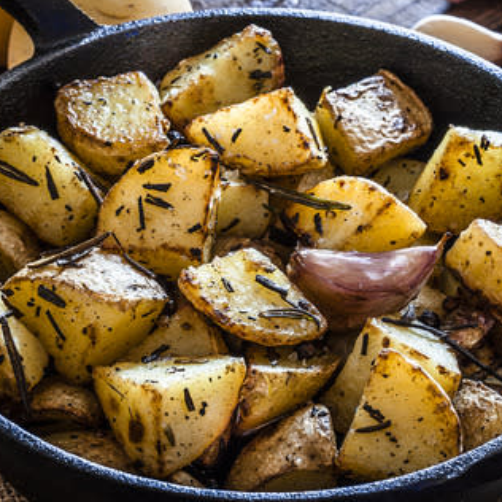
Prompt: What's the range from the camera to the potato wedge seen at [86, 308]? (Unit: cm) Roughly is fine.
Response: About 45 cm.

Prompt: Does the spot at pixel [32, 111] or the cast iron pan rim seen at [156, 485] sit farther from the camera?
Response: The spot at pixel [32, 111].

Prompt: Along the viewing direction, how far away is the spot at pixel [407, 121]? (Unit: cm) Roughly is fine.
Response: About 52 cm.

